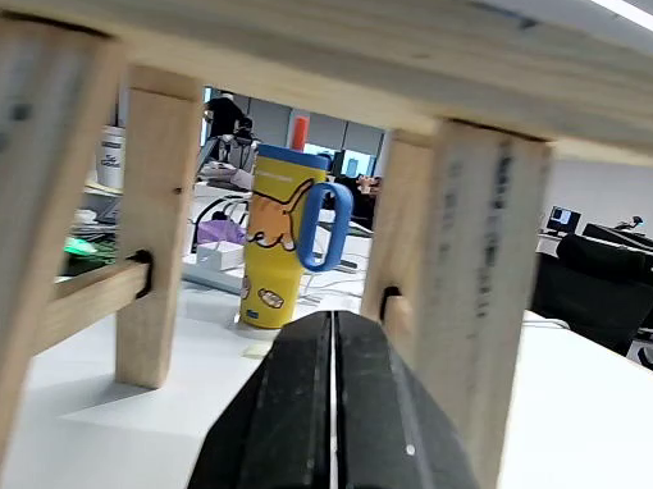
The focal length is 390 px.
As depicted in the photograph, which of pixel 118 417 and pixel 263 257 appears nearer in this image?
pixel 118 417

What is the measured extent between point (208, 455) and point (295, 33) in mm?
91

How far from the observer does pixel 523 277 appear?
4.88 inches

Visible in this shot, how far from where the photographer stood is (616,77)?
0.332 feet

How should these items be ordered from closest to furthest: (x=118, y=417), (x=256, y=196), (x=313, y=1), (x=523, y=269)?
(x=313, y=1)
(x=523, y=269)
(x=118, y=417)
(x=256, y=196)

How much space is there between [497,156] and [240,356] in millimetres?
320

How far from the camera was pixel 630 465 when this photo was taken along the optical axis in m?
0.316

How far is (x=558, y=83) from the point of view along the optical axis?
0.102 meters

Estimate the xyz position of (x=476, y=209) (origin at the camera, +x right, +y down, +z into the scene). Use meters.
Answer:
(0.046, -0.010, 0.121)

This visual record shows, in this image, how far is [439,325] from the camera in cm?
12.1

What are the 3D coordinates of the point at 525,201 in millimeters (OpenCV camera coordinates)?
(61, -13, 122)

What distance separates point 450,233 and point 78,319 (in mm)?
152

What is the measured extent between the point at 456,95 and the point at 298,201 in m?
0.334

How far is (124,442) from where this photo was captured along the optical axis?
23.1 cm

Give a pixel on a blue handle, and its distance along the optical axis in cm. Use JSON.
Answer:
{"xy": [309, 227], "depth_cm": 43.4}

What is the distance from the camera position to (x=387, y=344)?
0.074 m

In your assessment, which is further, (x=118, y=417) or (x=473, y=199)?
(x=118, y=417)

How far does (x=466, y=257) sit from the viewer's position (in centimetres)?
12.2
